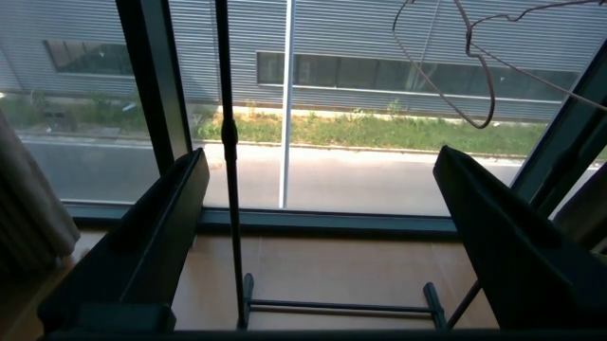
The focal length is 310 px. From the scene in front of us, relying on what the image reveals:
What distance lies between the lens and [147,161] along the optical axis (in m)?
1.44

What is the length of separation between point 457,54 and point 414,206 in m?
0.79

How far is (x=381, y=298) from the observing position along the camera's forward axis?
1.24m

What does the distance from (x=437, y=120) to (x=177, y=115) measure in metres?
1.06

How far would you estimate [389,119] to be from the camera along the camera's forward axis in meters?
1.32

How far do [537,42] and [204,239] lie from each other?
153.6 centimetres

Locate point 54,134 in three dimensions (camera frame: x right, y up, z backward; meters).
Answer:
(-1.085, 0.163, -1.356)

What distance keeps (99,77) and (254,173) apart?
2.434 feet

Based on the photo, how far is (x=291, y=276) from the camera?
1300 millimetres

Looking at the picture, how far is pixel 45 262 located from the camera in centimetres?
124.8

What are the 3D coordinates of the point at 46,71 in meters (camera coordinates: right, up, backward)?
(-0.967, 0.380, -1.174)

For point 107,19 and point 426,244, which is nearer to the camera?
point 107,19

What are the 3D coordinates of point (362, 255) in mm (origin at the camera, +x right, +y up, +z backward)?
(283, -385, -1409)

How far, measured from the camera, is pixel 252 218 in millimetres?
1517

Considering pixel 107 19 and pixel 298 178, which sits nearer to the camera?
pixel 107 19

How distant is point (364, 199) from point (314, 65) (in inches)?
29.45

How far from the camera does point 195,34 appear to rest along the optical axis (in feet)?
3.58

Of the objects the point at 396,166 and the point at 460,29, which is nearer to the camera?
the point at 460,29

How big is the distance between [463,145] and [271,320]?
3.609 ft

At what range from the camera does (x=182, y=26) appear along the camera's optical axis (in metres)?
1.07

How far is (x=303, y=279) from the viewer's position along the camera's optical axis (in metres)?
1.29
